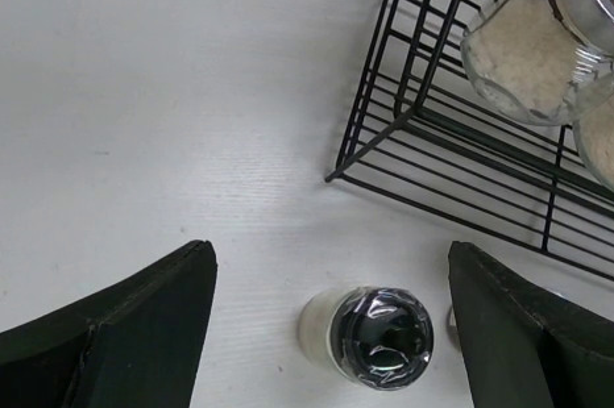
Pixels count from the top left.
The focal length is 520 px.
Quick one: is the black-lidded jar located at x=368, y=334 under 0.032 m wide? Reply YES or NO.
NO.
